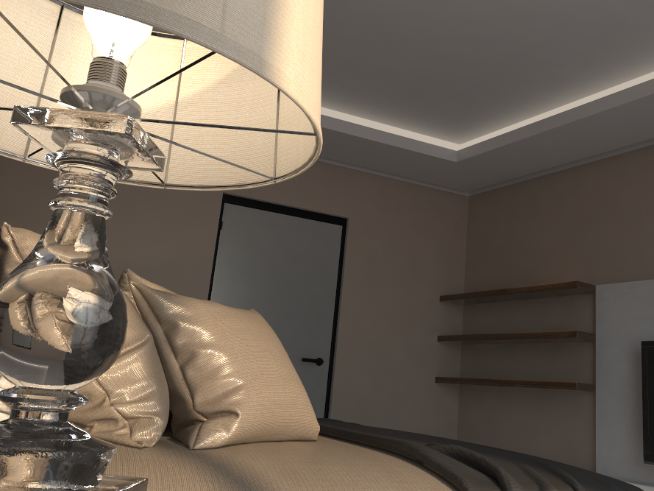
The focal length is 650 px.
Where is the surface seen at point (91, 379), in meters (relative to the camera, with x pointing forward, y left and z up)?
(0.63, 0.22, -0.13)

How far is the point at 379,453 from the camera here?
1693mm

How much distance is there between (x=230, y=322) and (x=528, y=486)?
82 centimetres

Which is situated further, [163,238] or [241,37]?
[163,238]

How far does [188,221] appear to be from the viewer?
4.64 m

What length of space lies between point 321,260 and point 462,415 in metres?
1.67

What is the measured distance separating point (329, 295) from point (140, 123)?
4112 mm

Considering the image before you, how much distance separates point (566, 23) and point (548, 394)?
253 cm

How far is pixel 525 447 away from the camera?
452cm

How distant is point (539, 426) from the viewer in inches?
175

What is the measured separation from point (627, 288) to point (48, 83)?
12.8ft

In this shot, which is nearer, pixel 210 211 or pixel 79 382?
pixel 79 382

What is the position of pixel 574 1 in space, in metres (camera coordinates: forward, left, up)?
(3.03, -1.20, 1.18)

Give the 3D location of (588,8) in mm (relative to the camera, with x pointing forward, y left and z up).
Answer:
(3067, -1288, 1165)

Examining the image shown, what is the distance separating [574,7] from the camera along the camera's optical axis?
3.08m

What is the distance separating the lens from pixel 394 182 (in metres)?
5.31

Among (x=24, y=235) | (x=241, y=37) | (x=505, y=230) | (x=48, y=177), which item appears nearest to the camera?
(x=241, y=37)

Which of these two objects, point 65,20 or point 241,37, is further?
point 65,20

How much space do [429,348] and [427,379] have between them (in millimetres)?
243

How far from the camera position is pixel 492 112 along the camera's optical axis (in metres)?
4.31

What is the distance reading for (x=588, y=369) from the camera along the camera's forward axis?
4.20 m

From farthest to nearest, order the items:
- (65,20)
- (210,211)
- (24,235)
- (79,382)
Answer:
(210,211) > (24,235) > (65,20) > (79,382)

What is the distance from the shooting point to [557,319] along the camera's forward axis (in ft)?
14.7
